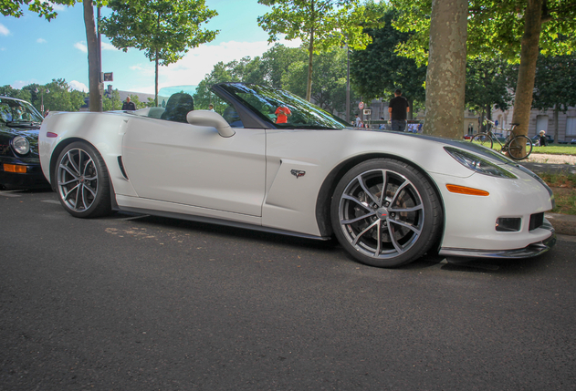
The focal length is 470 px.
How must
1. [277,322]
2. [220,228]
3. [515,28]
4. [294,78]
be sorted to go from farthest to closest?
1. [294,78]
2. [515,28]
3. [220,228]
4. [277,322]

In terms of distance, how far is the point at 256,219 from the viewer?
11.4 feet

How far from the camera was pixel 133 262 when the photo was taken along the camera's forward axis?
3147 mm

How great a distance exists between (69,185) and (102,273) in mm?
2040

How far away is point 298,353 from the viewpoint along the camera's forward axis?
1.89 meters

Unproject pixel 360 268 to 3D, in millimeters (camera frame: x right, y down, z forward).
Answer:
(477, 483, 3101)

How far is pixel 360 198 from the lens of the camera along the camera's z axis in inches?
125

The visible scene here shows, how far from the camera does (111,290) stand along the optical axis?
260cm

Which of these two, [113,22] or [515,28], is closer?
[515,28]

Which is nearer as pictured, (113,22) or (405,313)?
(405,313)

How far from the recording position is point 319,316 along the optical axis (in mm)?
2273

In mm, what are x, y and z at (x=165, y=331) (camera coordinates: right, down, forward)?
(-542, 602, 2076)

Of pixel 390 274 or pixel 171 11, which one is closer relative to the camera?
pixel 390 274

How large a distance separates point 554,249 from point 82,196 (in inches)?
162

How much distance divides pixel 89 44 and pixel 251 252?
1163cm

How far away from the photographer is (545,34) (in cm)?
1329

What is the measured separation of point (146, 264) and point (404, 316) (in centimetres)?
172

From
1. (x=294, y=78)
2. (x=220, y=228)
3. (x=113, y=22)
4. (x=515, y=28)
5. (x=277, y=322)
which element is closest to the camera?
(x=277, y=322)

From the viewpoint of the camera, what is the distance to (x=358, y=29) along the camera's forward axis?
17879 mm

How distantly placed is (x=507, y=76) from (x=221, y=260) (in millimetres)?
43772

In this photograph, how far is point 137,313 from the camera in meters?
2.28

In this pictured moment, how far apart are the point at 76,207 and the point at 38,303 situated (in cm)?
230

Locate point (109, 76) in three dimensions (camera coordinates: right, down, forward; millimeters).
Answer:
(-6084, -4087, 16041)
